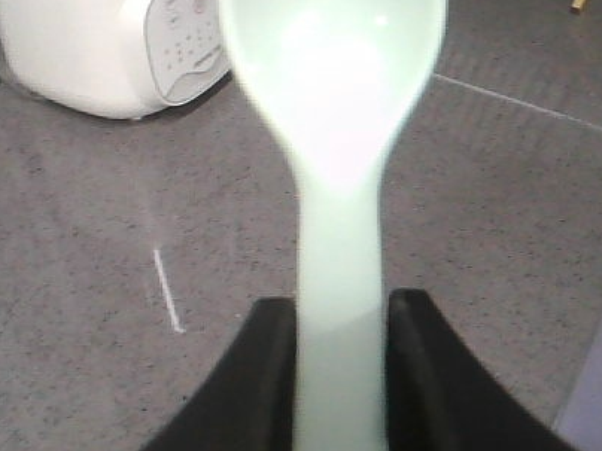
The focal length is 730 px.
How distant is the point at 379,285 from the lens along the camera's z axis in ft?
0.381

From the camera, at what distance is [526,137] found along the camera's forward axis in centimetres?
70.0

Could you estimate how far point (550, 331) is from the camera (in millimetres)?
543

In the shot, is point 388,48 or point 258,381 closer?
point 258,381

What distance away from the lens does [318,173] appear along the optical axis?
0.400 feet

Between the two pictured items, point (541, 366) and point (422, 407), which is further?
point (541, 366)

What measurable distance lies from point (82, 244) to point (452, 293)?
0.302 m

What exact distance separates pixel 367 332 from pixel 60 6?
0.606m

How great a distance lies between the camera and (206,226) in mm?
630

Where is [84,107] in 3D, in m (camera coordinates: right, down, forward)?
(-0.207, -0.113, 0.712)

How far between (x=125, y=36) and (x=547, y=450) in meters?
0.619

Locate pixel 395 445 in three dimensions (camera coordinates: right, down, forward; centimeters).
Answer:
(1.0, 2.2, 7.7)

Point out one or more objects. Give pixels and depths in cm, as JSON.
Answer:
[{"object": "spoon", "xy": [331, 29], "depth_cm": 13.7}]

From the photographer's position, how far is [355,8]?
13.8 centimetres

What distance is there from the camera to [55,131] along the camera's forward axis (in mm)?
731

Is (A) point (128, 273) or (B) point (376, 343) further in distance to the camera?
(A) point (128, 273)

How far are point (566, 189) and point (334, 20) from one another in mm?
561

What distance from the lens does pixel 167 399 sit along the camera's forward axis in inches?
20.26
